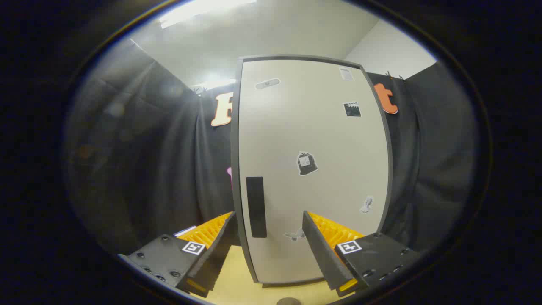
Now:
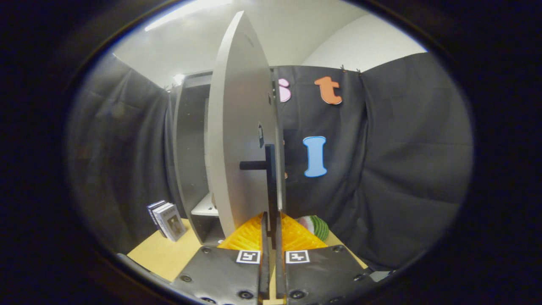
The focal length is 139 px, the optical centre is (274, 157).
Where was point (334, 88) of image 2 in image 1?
[389, 96]
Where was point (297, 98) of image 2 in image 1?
hidden
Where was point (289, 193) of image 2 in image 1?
hidden
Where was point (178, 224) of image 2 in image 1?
hidden
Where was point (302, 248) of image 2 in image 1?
on the gripper
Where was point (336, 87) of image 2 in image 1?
[390, 95]
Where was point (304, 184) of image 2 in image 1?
hidden
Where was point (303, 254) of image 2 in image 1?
on the gripper
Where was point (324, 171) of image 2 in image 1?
hidden
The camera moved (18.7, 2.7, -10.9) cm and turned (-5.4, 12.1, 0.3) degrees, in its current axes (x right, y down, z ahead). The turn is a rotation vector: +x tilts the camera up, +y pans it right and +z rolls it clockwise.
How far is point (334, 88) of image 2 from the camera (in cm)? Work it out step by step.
In image 1: (389, 96)
Lens distortion: too large to triangulate
Depth by eye: about 76.6 cm
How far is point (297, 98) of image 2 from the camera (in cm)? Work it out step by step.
In image 1: hidden, so can't triangulate
Depth by eye: about 80.8 cm
